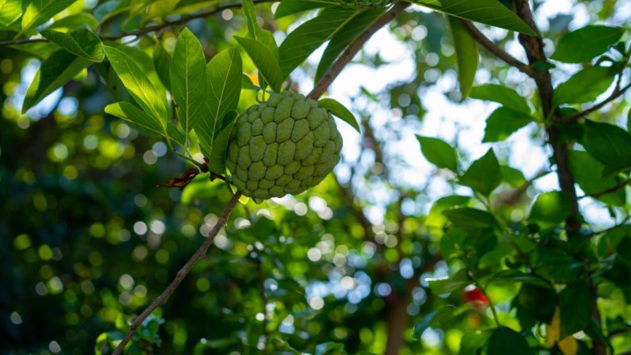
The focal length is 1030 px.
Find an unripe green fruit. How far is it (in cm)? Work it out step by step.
Pixel: (282, 146)
Endpoints: (230, 173), (334, 120)
Size in the image = √((334 - 230)² + (173 - 120)²) = 117 px
True size ≈ 8.3 cm
Depth = focal length × true size / size in the image = 1030 × 8.3 / 117 = 73.1 cm
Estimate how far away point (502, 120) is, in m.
0.952
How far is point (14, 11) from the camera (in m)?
0.876
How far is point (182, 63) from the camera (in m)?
0.739
